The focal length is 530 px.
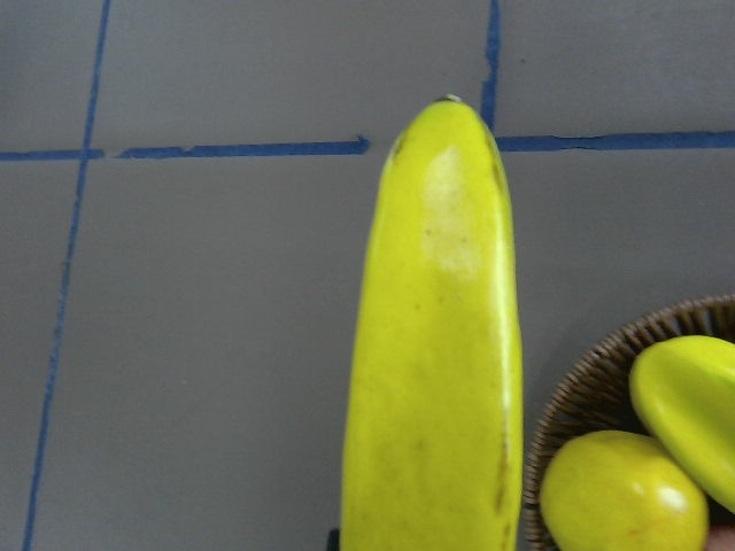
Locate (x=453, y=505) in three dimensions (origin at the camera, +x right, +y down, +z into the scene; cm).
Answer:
(1.8, 5.1, 11.7)

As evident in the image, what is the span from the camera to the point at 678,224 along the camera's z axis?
12.32 inches

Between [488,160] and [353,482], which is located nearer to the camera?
[353,482]

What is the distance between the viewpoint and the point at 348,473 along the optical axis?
132 millimetres

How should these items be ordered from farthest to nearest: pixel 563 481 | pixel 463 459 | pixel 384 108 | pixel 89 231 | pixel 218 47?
pixel 89 231
pixel 218 47
pixel 384 108
pixel 563 481
pixel 463 459

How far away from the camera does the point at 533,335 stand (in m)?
0.340

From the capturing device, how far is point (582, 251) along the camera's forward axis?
13.11 inches

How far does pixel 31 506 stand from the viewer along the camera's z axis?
516 millimetres

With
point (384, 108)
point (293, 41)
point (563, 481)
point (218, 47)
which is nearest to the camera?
point (563, 481)

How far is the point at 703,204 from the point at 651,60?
0.096 metres

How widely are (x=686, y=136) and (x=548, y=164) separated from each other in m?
0.079

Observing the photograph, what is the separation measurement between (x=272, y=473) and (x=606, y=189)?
0.313 metres

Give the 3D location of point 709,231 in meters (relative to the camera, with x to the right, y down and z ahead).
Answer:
(0.196, -0.025, 0.306)

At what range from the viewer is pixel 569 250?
336mm

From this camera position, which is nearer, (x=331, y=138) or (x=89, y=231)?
(x=331, y=138)

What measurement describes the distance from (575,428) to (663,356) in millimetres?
61

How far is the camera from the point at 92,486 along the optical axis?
486 millimetres

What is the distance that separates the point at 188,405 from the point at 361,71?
30.8 cm

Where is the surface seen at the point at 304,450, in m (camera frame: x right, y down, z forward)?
(-0.048, 0.133, 0.399)

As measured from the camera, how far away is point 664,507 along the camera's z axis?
0.229m

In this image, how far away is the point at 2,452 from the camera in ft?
1.774

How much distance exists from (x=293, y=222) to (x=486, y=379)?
1.054 ft

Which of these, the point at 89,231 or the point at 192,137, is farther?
the point at 89,231
